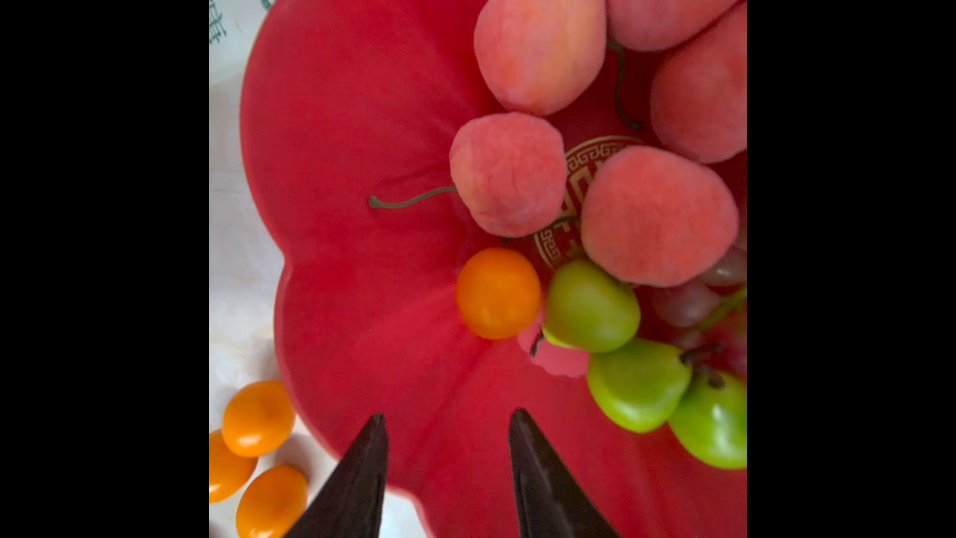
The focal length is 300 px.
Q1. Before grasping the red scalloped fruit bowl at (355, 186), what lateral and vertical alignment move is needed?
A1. left by 3.4 cm, up by 5.8 cm

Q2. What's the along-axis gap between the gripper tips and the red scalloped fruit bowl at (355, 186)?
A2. approximately 5.3 cm

